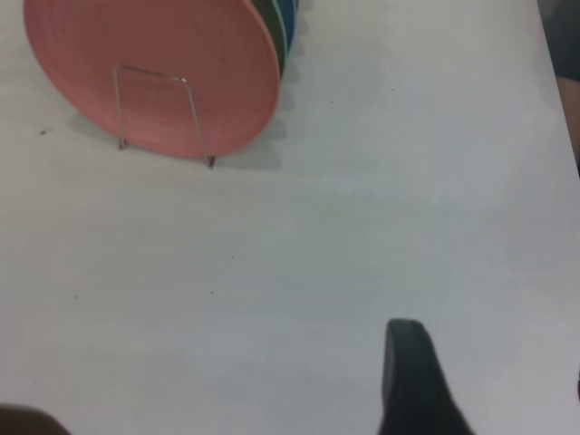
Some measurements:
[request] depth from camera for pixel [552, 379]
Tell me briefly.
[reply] I'd estimate 17.0 inches.
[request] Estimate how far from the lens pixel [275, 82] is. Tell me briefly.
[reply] It's roughly 16.8 inches from the lens.
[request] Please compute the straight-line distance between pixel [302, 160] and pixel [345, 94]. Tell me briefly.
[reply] Around 3.9 inches.
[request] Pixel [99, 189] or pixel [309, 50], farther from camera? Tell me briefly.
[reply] My answer is pixel [309, 50].
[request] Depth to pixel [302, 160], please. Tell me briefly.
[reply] The depth is 20.6 inches.
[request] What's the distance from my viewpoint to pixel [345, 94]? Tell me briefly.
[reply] About 22.4 inches from the camera.
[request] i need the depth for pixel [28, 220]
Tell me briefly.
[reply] Estimated at 18.4 inches.
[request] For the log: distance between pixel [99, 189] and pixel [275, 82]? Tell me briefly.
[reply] They're about 7.3 inches apart.
